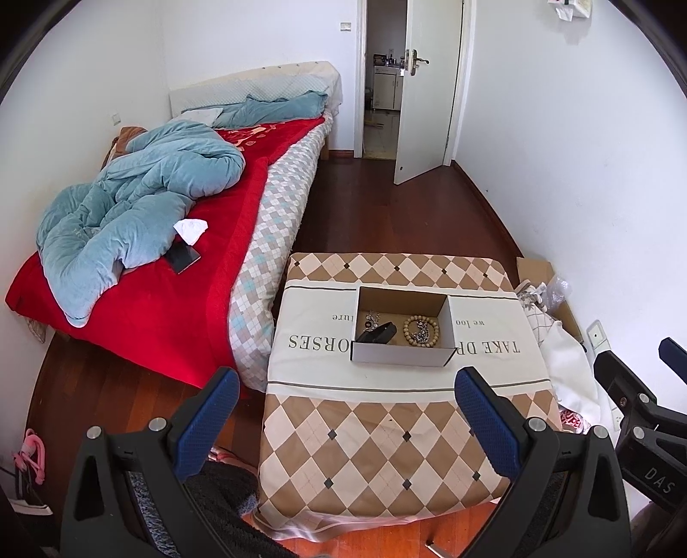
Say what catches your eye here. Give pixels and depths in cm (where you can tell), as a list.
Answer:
- bed [182, 279]: 52.0 cm
- wooden bead bracelet [422, 331]
- open cardboard box [404, 357]: 44.1 cm
- checked cloth [387, 438]: 37.5 cm
- open door [425, 90]: 142.1 cm

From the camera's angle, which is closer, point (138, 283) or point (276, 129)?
point (138, 283)

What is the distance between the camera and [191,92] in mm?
1566

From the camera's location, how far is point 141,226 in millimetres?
508

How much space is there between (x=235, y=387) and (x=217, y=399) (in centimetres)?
1.6

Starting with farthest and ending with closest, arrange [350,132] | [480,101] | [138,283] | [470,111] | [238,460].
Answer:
[350,132] → [470,111] → [480,101] → [238,460] → [138,283]

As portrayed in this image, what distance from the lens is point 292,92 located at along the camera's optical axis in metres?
1.660

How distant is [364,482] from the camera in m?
0.326

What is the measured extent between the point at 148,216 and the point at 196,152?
13.79 inches

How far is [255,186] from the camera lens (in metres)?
0.798

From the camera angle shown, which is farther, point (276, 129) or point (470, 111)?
point (470, 111)

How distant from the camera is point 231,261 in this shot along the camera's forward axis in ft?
1.857

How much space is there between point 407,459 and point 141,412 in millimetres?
1010

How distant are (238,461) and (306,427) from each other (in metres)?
0.493

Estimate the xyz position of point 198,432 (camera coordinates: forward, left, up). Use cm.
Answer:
(6.8, 4.9, -4.7)

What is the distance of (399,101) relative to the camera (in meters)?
3.888

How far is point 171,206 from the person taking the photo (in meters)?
0.606

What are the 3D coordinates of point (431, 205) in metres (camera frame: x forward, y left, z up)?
(1.706, -0.598, 0.600)
